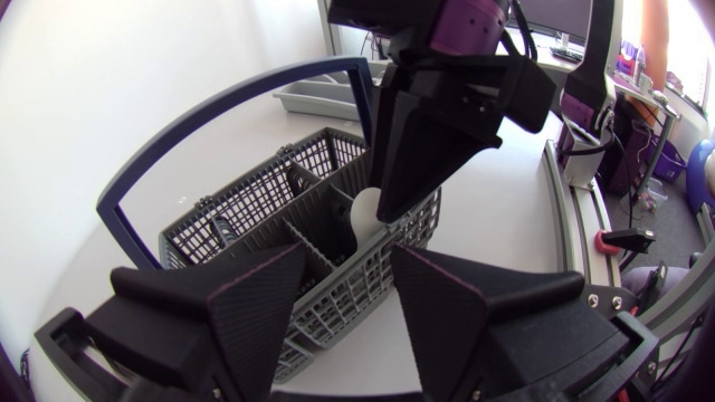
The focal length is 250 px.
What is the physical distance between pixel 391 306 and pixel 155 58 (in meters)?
0.798

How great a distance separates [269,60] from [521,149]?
93.2 cm

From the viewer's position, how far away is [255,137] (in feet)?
1.826

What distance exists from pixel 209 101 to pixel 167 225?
1.250 ft

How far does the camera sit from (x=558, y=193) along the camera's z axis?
0.851 feet

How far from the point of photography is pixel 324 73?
0.516 feet

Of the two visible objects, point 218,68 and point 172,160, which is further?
point 218,68

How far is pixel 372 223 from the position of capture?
17.4 centimetres

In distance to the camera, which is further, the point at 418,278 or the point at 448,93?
the point at 448,93

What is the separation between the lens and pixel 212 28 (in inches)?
25.09

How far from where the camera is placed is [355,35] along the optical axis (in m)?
1.345

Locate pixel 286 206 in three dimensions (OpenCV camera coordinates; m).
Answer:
(-0.049, 0.019, 0.201)

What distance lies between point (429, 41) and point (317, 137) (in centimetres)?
18.5

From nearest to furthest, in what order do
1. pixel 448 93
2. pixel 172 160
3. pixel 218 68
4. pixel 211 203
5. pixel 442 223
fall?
pixel 448 93 < pixel 211 203 < pixel 442 223 < pixel 172 160 < pixel 218 68

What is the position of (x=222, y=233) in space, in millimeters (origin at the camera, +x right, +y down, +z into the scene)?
(-115, 48, 212)

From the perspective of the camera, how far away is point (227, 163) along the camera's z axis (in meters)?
0.493

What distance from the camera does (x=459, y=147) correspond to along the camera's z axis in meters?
0.119

